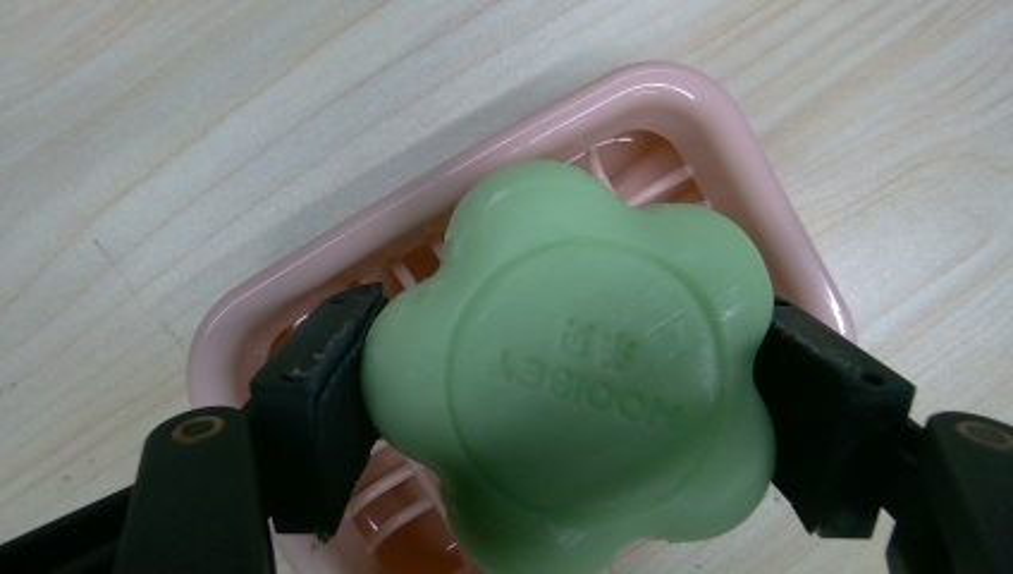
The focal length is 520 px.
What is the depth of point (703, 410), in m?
0.07
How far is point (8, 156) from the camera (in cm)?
12.3
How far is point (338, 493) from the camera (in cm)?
7.2
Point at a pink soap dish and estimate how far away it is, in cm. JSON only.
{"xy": [648, 127], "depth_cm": 11.2}
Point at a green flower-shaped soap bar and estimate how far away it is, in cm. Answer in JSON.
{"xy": [557, 376], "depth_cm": 7.1}
